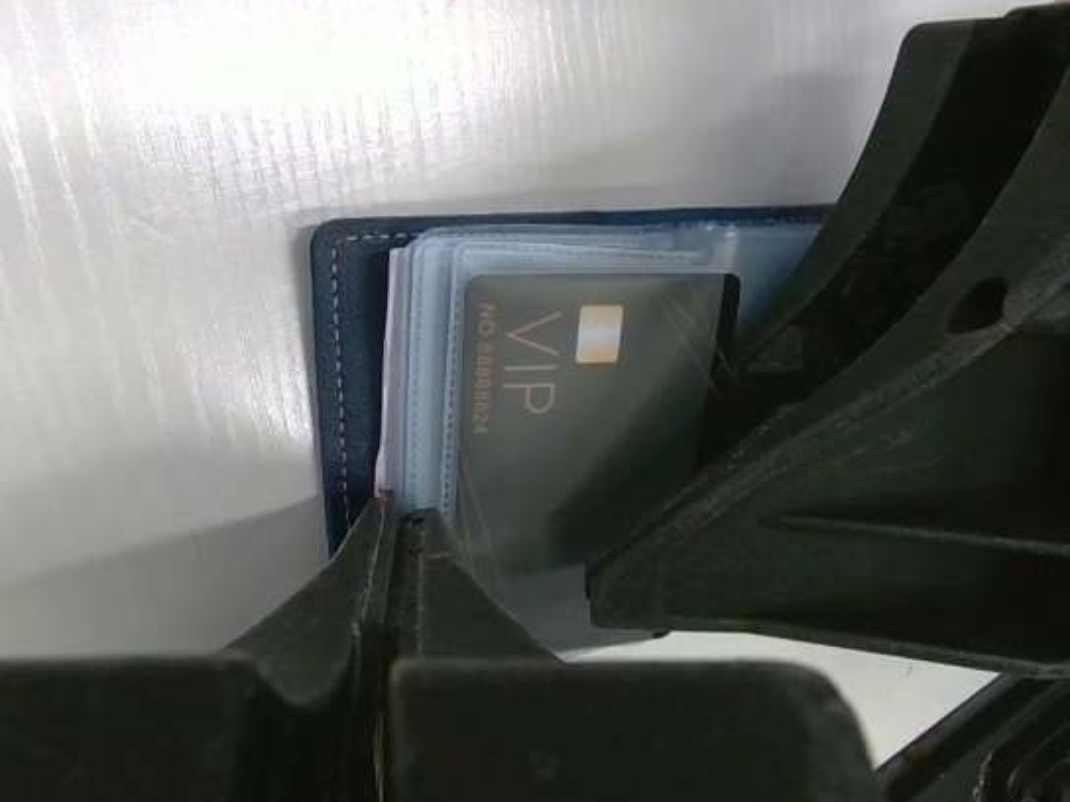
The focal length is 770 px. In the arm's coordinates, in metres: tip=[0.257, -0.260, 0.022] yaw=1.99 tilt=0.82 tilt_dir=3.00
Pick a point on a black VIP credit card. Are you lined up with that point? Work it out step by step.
Black VIP credit card: pixel (598, 409)
Going straight down, the gripper lands at: (394, 513)
Error right in the image ≈ 0.033 m
Error up in the image ≈ 0.023 m
Image right, in the arm's axes = (cos(yaw), sin(yaw)) = (cos(1.99), sin(1.99)) = (-0.407, 0.913)
Image up, in the arm's axes = (-sin(yaw), cos(yaw)) = (-0.913, -0.407)
Move = error right × image right + error up × image up = 0.033 × (-0.407, 0.913) + 0.023 × (-0.913, -0.407) = (-0.034, 0.021) m
New position = tip + move = (0.257, -0.260) + (-0.034, 0.021) = (0.223, -0.239) m
Distance to move = √((-0.034)² + 0.021²) = 0.040 m
Lined up (within 0.02 m)? 0.040 ≥ 0.02, so no
